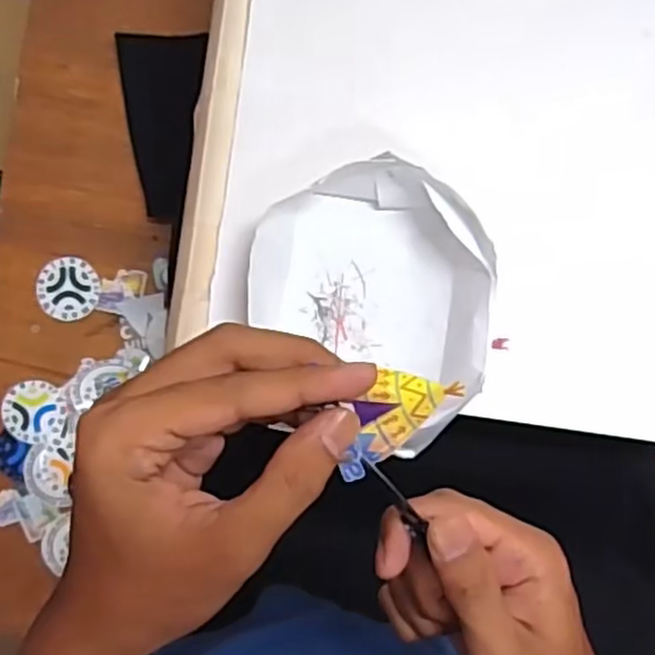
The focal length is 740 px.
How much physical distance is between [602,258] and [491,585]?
36.1 centimetres

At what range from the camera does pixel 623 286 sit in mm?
568

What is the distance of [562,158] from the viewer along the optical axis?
58.2 centimetres

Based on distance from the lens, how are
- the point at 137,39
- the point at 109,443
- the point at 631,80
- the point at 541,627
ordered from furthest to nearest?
the point at 137,39 → the point at 631,80 → the point at 541,627 → the point at 109,443

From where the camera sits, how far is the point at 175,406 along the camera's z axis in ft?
0.80

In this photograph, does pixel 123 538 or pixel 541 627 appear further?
pixel 541 627

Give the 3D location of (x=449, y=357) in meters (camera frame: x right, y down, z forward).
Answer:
(0.087, 0.025, 0.527)

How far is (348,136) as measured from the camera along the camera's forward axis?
0.58 metres

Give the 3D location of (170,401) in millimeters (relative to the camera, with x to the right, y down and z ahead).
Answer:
(-52, 26, 243)

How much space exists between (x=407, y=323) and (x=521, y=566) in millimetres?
268

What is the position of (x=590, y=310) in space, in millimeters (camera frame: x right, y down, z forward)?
(200, -8, 568)

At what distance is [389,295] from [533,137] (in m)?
0.17

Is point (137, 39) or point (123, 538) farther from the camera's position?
point (137, 39)

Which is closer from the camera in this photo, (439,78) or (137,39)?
(439,78)

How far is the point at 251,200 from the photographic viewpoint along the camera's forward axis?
1.840 feet

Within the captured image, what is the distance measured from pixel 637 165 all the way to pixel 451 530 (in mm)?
404

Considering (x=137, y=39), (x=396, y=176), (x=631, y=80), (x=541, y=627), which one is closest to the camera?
(x=541, y=627)

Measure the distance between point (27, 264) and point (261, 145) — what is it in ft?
0.91

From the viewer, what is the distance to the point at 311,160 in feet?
1.88

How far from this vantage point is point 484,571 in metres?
0.28

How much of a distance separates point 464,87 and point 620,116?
0.389ft

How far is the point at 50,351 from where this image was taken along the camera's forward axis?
701 millimetres

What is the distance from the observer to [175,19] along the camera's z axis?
0.77 m
